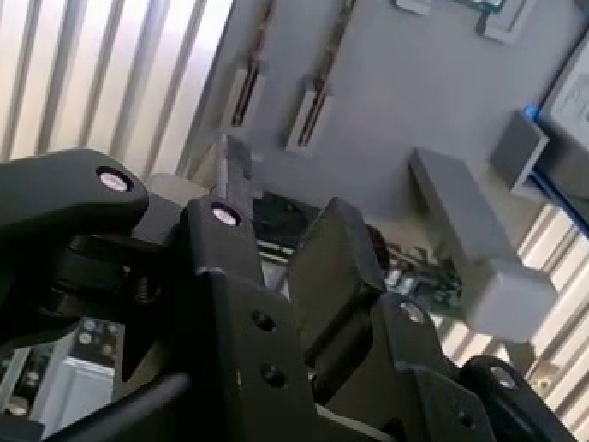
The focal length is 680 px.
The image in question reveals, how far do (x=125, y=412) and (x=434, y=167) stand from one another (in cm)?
30.4

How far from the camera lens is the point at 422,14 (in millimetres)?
332

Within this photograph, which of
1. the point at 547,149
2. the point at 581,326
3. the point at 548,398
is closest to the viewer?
the point at 547,149

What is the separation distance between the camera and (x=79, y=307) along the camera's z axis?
104 mm

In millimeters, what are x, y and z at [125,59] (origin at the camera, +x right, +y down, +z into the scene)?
(-89, -86, 353)

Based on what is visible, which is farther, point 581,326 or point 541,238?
point 581,326

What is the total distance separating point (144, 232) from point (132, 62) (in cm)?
26.8

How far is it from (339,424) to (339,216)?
0.059 m

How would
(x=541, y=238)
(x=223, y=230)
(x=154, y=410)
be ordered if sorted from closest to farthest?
(x=154, y=410) < (x=223, y=230) < (x=541, y=238)

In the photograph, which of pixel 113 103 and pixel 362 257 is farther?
pixel 113 103

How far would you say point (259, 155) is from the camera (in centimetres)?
37.6

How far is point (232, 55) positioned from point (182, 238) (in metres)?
0.258

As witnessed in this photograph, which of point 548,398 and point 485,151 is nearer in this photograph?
point 485,151

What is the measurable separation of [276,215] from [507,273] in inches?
4.75

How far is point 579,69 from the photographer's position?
1.118 feet

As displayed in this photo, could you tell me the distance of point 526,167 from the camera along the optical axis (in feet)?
1.138

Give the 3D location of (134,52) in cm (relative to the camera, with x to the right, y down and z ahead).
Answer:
(-8.4, -8.9, 35.1)

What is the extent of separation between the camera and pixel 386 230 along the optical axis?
0.405 metres

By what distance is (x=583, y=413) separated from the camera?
505 millimetres

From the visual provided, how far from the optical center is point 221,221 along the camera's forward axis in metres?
0.113

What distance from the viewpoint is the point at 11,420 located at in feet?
1.032

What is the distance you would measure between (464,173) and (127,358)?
0.287 meters

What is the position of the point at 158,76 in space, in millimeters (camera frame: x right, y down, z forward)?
(-73, -77, 359)
